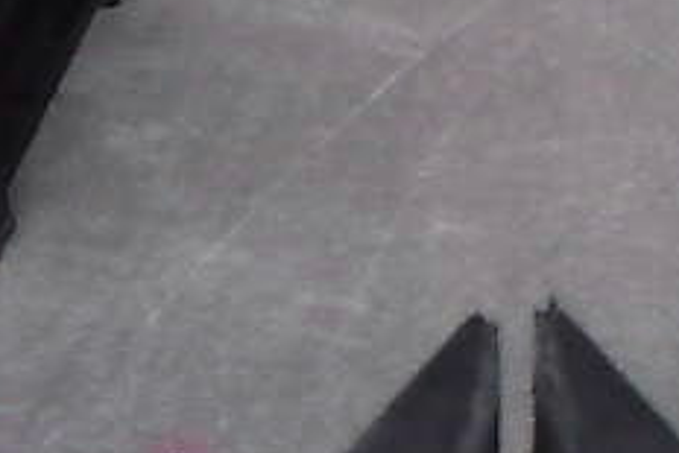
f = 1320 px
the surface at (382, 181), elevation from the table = 0 mm
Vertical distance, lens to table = 207 mm
